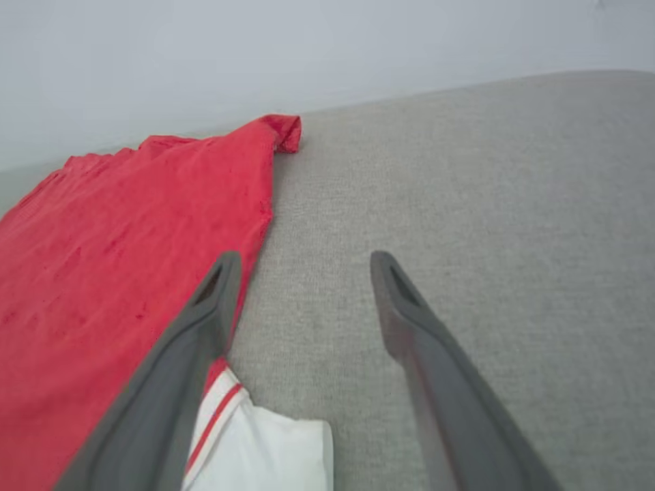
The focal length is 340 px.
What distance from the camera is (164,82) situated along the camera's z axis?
523 mm

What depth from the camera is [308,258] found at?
0.721 feet

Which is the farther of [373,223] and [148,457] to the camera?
[373,223]

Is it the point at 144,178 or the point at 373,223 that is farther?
the point at 144,178

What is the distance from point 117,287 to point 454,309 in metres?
0.219

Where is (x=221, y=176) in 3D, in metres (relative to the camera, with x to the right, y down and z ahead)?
(-0.091, -0.060, 0.278)

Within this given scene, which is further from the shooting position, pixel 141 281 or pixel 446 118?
pixel 446 118

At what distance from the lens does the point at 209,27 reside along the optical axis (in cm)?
46.6

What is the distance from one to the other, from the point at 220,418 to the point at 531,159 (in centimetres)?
26.9

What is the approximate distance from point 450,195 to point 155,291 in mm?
213

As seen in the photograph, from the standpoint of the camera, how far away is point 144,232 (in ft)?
0.839

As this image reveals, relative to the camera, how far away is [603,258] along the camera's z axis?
193 mm

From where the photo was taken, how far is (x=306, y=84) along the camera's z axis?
1.713 feet

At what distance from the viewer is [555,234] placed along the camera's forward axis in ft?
0.679

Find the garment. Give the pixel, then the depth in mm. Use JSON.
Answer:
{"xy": [91, 273], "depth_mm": 238}

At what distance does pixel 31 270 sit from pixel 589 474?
378 mm

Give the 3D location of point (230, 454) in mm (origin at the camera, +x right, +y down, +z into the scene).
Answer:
(-43, 93, 145)

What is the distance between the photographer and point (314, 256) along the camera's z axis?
0.220m
